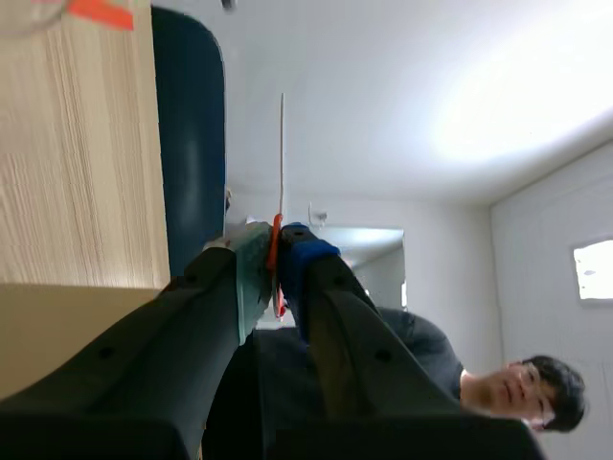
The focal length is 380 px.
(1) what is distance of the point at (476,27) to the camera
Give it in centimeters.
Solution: around 117.3 cm
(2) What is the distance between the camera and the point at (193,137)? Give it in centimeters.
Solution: around 56.0 cm
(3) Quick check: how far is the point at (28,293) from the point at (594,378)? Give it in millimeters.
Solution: around 2402 mm
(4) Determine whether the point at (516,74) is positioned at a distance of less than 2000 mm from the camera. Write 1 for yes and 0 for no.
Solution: 1
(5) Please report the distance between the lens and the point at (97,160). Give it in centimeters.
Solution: around 33.4 cm
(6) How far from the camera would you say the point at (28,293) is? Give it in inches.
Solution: around 8.3 in
